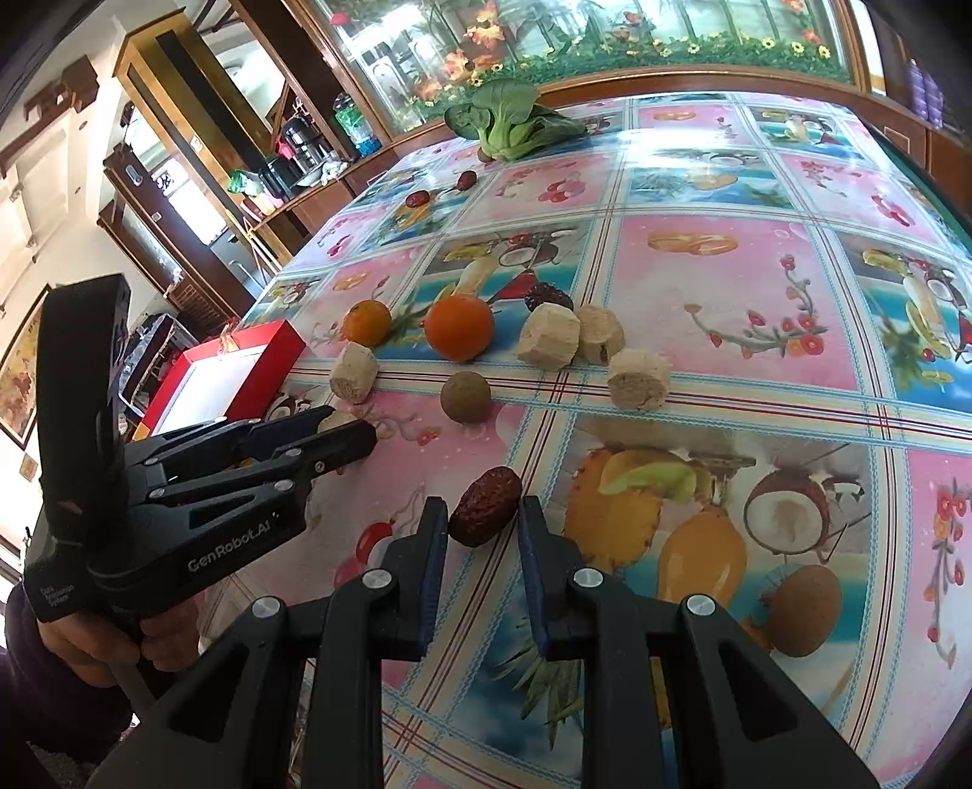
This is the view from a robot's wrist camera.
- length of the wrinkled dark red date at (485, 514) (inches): 1.1
